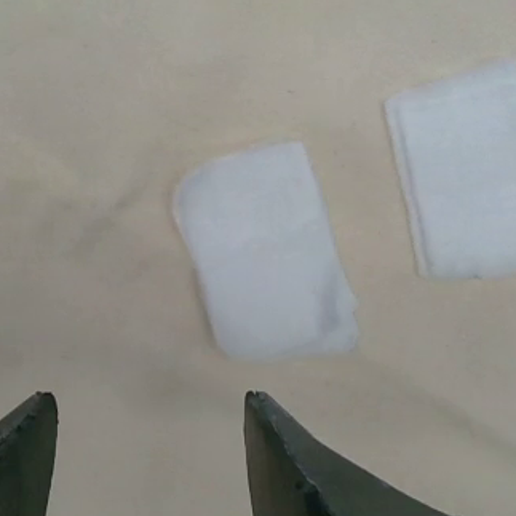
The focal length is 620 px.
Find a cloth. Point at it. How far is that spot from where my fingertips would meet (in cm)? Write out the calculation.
Where the fingertips would meet: at (151, 402), depth ≈ 14.8 cm
Cloth: at (468, 133), depth ≈ 21.7 cm
Ahead = object depth − fingertip depth = 21.7 − 14.8 = 6.9 cm
Right of the fingertips ≈ 10.7 cm
Down from the fingertips ≈ -8.3 cm
Distance = √(ahead² + right² + down²) = √(6.9² + 10.7² + (-8.3)²) = 15.2 cm
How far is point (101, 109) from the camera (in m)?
0.214
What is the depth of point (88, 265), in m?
0.220
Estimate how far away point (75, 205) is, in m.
0.217
